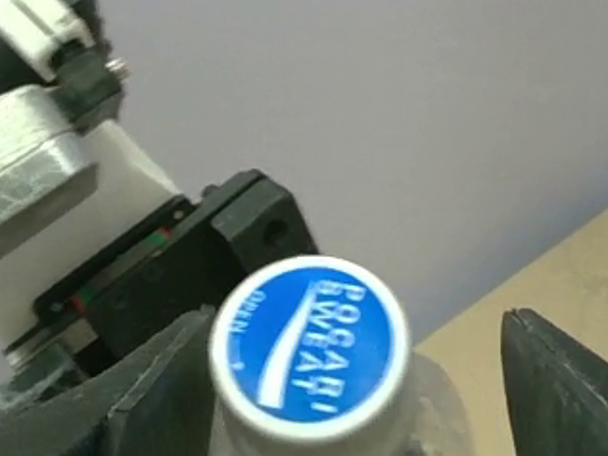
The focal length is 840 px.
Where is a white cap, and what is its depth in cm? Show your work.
Position in the image: (309, 330)
Edges: (214, 378), (407, 371)
Size in the image = sqrt((407 - 214)**2 + (378 - 371)**2) = 193 px
Physical size ~ 2.9 cm
Distance = focal length * physical size / size in the image = 840 * 2.9 / 193 = 12.6 cm
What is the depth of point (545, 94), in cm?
73.9
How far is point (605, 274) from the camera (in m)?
0.726
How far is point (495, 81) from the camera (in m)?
0.717
